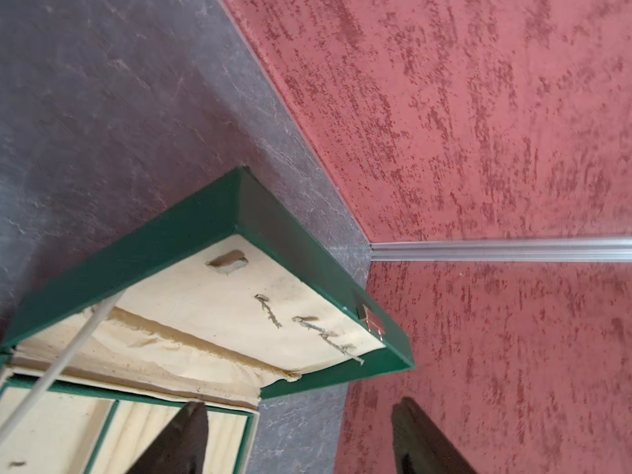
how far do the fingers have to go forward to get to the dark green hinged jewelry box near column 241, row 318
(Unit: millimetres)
Close to 97mm.
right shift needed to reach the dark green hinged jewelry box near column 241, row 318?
no
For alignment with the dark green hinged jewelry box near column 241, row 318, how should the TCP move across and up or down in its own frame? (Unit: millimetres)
It's 39mm to the left and 45mm down in the gripper's frame.
